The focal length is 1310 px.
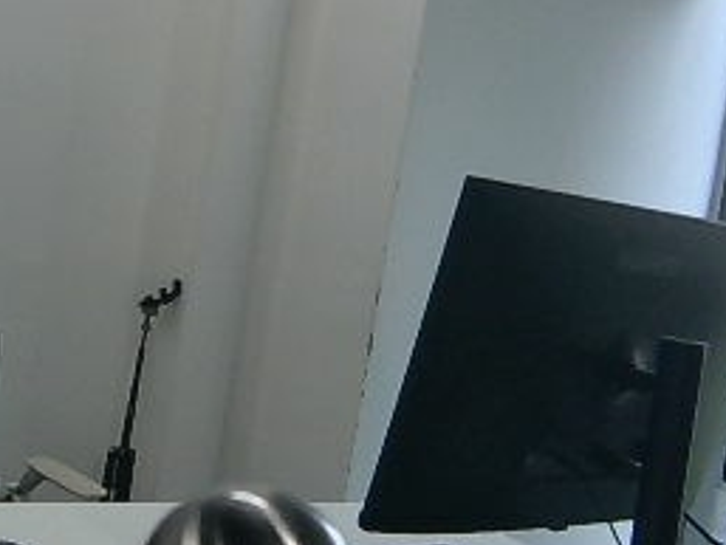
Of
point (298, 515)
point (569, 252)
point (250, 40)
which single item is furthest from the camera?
point (250, 40)

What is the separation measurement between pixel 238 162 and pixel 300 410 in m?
0.52

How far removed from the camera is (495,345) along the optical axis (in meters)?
1.18

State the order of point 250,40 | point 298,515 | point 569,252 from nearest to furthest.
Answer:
1. point 298,515
2. point 569,252
3. point 250,40

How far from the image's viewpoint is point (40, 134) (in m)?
2.77

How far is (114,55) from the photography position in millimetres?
2843

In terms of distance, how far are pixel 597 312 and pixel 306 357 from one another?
1417 millimetres

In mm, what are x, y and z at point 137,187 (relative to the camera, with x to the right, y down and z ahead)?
(-508, -191, 2937)

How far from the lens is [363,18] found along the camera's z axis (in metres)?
2.57

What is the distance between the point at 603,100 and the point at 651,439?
1.63 m

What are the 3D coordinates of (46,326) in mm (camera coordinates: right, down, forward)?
(-697, 121, 2857)

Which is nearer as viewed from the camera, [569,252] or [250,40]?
[569,252]

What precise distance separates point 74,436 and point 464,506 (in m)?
1.89

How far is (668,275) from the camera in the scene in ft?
4.36

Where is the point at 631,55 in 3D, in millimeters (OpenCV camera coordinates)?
(550, -454, 2828)

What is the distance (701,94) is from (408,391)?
2.04 m

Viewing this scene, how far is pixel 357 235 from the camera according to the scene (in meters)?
2.56

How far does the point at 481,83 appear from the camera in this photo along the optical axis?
2.58 m

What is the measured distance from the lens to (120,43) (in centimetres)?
284.8

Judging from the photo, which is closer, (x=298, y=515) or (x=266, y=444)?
(x=298, y=515)

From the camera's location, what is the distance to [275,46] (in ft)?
8.84

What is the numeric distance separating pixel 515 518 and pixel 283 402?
4.719 feet
